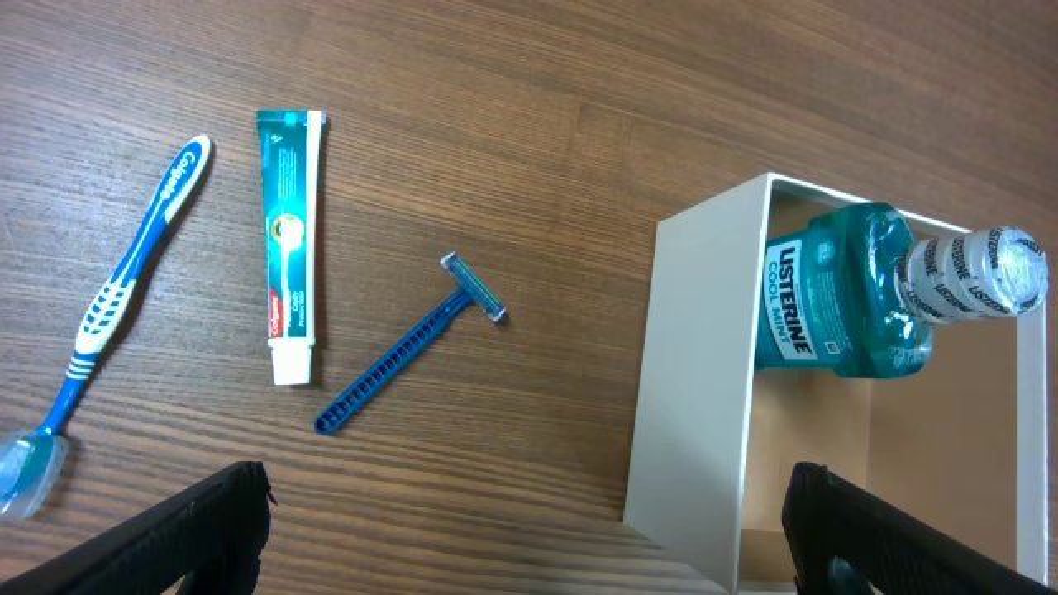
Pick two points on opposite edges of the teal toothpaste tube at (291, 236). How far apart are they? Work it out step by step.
True size ≈ 14.1 cm
Edges: (291, 111), (291, 384)
Size in pixels = 384 - 111 = 273 px
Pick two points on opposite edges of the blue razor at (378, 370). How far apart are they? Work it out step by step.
True size ≈ 11.1 cm
Edges: (315, 427), (480, 281)
Size in pixels = sqrt((480 - 315)^2 + (427 - 281)^2) = 220 px
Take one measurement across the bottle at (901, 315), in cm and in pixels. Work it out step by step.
True size ≈ 6.1 cm
Edges: (895, 376), (910, 228)
Size in pixels = sqrt((910 - 895)^2 + (376 - 228)^2) = 149 px
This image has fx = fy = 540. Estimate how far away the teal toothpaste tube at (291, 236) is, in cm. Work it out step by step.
Depth = focal length * true size / size in pixels = 540 * 14.1 / 273 = 27.9 cm
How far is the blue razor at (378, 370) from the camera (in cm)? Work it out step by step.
Depth = focal length * true size / size in pixels = 540 * 11.1 / 220 = 27.2 cm
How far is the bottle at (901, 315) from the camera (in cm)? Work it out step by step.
Depth = focal length * true size / size in pixels = 540 * 6.1 / 149 = 22.1 cm
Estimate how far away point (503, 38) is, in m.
0.326
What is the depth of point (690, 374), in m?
0.272
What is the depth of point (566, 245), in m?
0.322
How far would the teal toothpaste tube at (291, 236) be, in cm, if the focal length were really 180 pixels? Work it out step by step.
Depth = focal length * true size / size in pixels = 180 * 14.1 / 273 = 9.3 cm
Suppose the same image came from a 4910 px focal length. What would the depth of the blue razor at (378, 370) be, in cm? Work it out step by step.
Depth = focal length * true size / size in pixels = 4910 * 11.1 / 220 = 247.7 cm
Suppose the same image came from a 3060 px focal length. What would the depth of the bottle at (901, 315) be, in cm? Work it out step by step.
Depth = focal length * true size / size in pixels = 3060 * 6.1 / 149 = 125.3 cm
